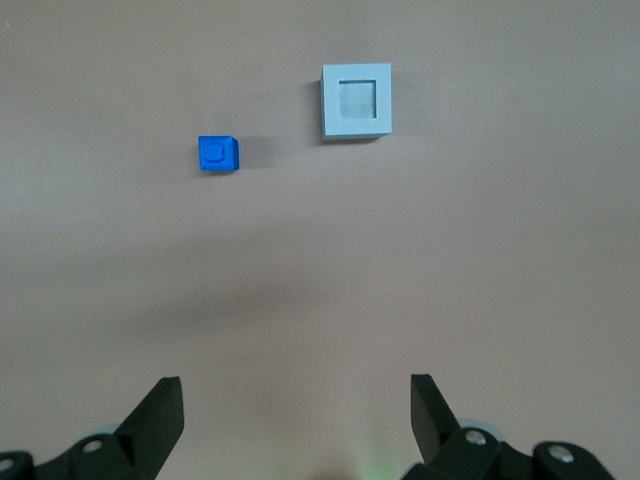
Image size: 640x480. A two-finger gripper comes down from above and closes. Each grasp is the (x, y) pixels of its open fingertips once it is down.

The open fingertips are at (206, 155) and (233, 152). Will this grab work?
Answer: No

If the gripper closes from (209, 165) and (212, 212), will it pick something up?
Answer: No

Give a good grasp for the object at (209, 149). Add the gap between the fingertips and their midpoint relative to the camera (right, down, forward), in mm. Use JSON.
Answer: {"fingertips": [[195, 154], [243, 154]], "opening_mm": 67, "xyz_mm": [-149, -123, 545]}

